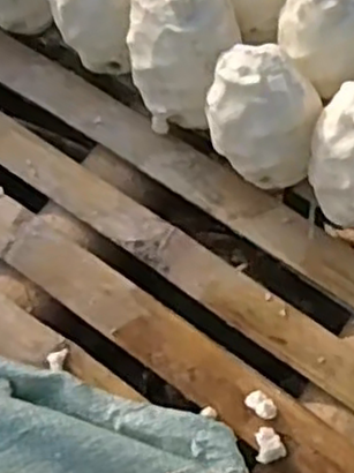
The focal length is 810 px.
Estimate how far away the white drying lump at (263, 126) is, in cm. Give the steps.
Edges: (268, 43), (268, 191)
True size ≈ 10.7 cm
Apparent size = 191 − 43 = 148 px
Distance = focal length × true size / apparent size = 810 × 10.7 / 148 = 58.6 cm
